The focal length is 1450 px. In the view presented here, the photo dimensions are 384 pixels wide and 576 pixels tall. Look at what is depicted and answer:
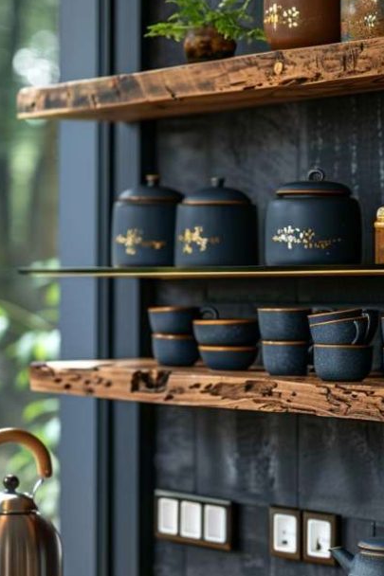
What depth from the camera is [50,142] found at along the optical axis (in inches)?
153

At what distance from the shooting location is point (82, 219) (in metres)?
3.09

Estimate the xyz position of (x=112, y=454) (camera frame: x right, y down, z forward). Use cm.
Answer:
(-17, 35, 306)

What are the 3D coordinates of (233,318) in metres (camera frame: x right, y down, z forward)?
(0.08, 0.06, 2.71)

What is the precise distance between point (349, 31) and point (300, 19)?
0.11 m

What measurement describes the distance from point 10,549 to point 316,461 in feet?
1.91

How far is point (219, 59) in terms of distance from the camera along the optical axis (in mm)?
2633

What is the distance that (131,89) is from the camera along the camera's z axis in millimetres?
2690

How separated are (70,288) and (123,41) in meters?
0.53

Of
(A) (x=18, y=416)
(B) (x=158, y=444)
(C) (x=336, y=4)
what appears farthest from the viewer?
(A) (x=18, y=416)

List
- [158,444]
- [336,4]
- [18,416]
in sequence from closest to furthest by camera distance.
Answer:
1. [336,4]
2. [158,444]
3. [18,416]

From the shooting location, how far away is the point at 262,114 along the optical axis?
110 inches

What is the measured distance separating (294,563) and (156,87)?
921 millimetres

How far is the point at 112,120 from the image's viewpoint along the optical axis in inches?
118

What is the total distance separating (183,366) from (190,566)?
491 mm

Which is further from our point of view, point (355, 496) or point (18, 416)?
point (18, 416)

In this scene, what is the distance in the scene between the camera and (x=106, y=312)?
10.0ft

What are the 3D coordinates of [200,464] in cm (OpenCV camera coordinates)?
(2, 36, 293)

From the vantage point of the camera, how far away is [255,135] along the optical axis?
281cm

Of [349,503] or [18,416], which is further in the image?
[18,416]

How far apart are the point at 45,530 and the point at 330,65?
95 cm

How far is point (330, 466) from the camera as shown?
264 centimetres

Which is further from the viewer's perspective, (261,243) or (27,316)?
(27,316)
